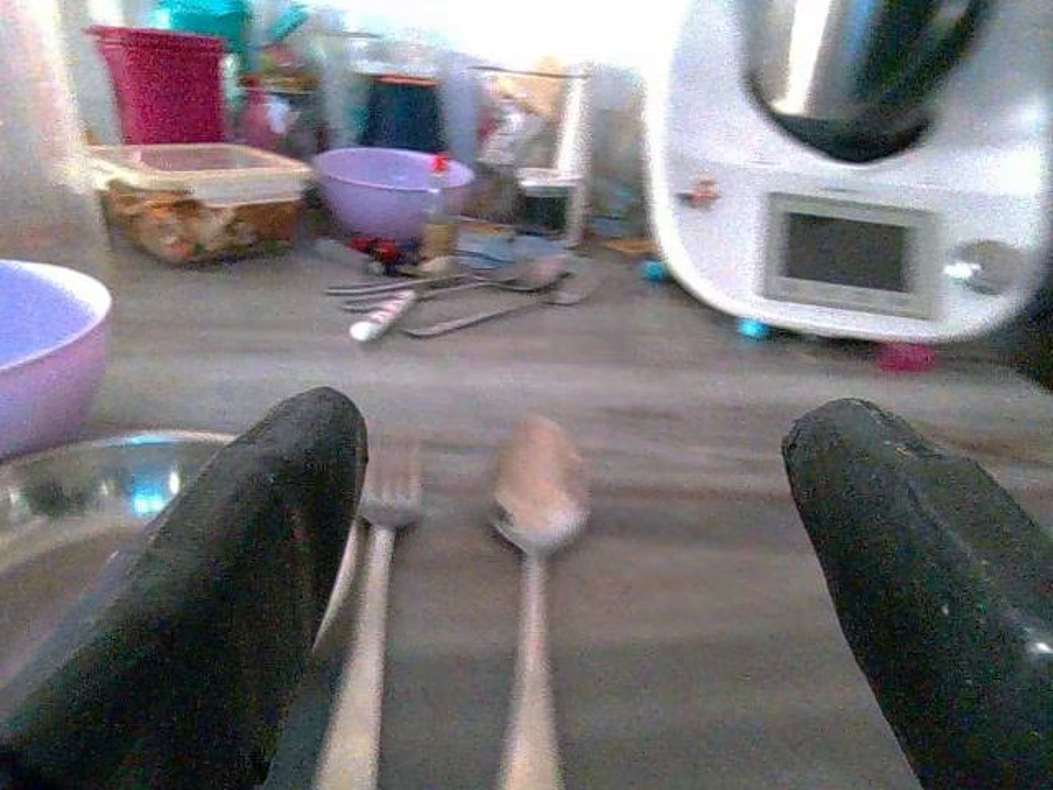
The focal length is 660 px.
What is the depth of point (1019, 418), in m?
0.397
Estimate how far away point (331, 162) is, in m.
0.597
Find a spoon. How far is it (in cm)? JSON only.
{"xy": [543, 476], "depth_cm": 28.0}
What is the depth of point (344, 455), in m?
0.092
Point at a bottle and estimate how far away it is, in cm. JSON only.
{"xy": [440, 226], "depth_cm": 54.2}
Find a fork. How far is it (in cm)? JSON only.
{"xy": [389, 509], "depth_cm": 25.9}
